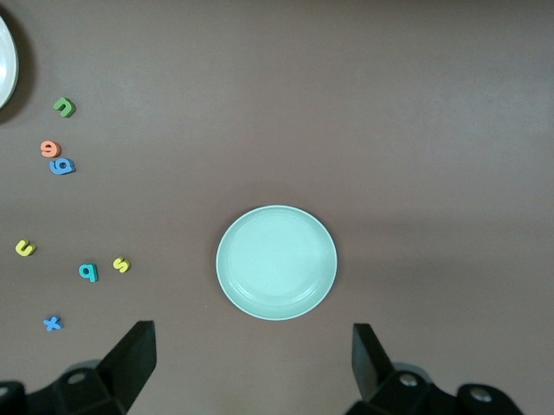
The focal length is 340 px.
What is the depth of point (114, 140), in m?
0.532
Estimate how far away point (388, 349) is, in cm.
60.7
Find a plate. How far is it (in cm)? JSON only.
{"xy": [275, 259], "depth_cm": 56.8}
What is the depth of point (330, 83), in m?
0.521
